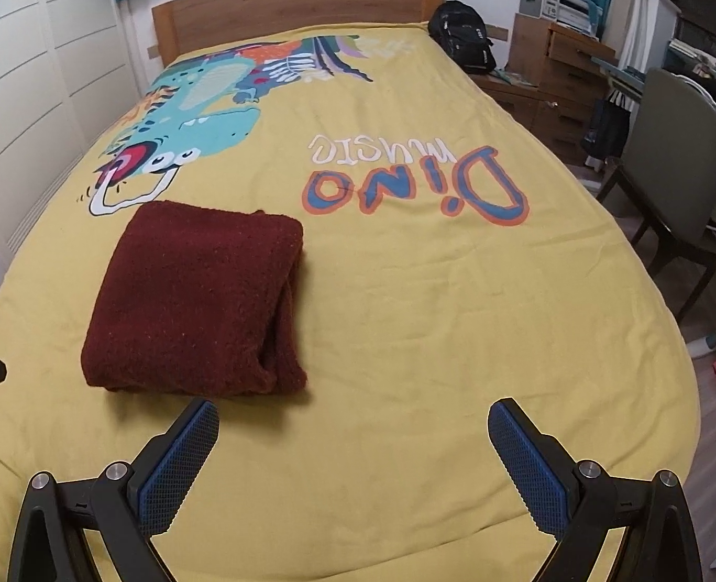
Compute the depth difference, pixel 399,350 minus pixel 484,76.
-1.003 m

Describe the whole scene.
A dark red, fuzzy folded cloth lies on a bed covered in yellow fabric with a cartoon dinosaur print. Two gripper fingers with blue pads reach in from the bottom of the view. Around the bed are a wooden headboard, a black backpack, wooden drawers and a chair.

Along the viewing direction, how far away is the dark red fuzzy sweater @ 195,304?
0.271 m

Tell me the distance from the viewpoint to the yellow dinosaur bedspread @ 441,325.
0.332 m

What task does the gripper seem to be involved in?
Probably folding or handling a cloth item on a bed.

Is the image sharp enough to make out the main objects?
Yes, it's fairly clear.

